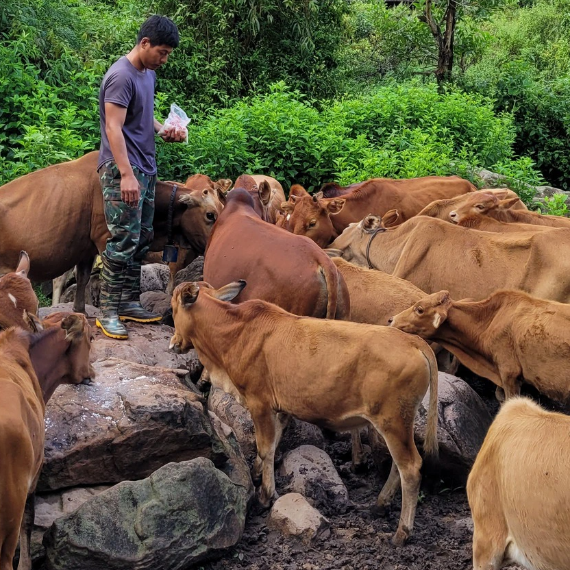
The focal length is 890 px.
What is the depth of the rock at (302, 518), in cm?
506.2
